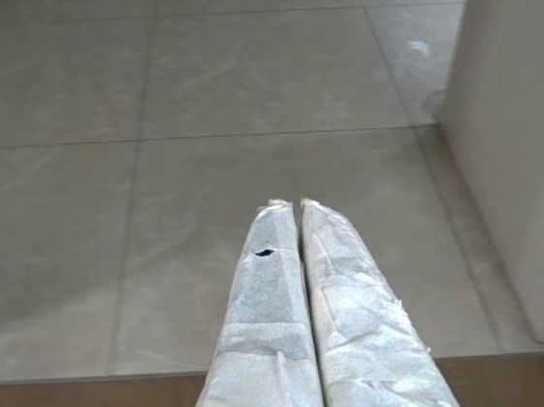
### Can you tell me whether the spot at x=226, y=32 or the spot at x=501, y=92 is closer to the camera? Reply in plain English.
The spot at x=226, y=32 and the spot at x=501, y=92 differ in depth, and the closer of them is the spot at x=501, y=92.

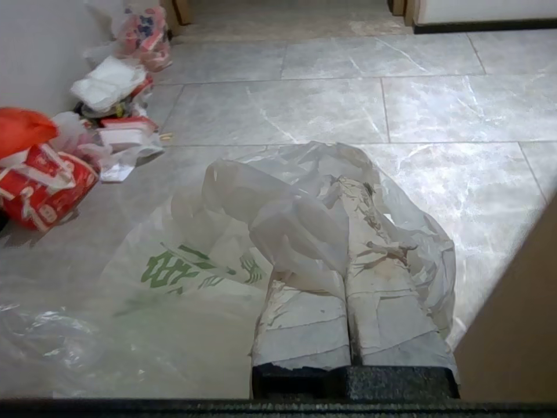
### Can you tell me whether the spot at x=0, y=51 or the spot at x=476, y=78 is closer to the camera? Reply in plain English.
The spot at x=0, y=51 and the spot at x=476, y=78 differ in depth, and the closer of them is the spot at x=0, y=51.

